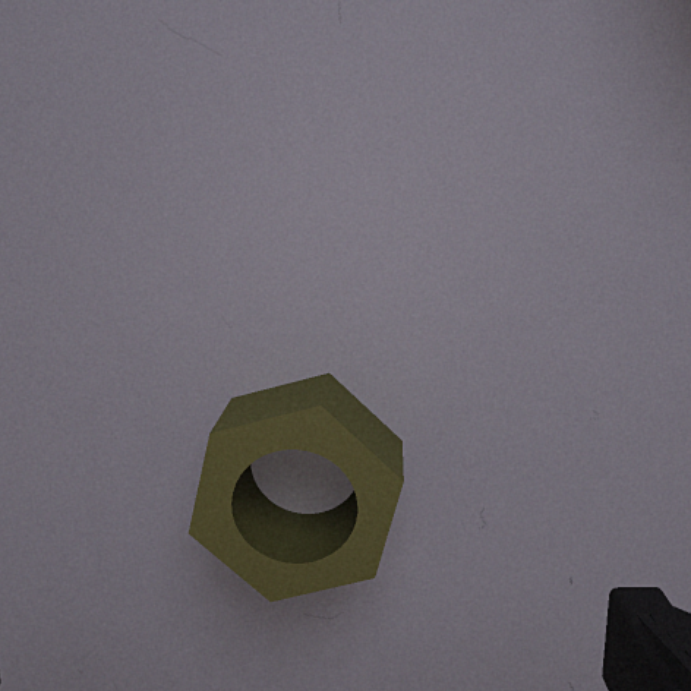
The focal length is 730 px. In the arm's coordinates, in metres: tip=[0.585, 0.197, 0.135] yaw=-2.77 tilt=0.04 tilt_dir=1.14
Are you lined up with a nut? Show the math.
Nut: pixel (275, 532)
Where the gripper would land: (332, 464)
Offset right in the picture ~ -0.012 m
Offset up in the picture ~ -0.011 m
Picture right, in the arm's axes = (cos(yaw), sin(yaw)) = (cos(-2.77), sin(-2.77)) = (-0.932, -0.363)
Picture up, in the arm's axes = (-sin(yaw), cos(yaw)) = (0.363, -0.932)
Move = offset right * picture right + offset up * picture up = -0.012 * (-0.932, -0.363) + (-0.011) * (0.363, -0.932) = (0.007, 0.015) m
Target = tip + move = (0.585, 0.197) + (0.007, 0.015) = (0.592, 0.212) m
Length of the move = sqrt(0.007**2 + 0.015**2) = 0.017 m
Lined up (within 0.02 m)? 0.017 < 0.02, so yes
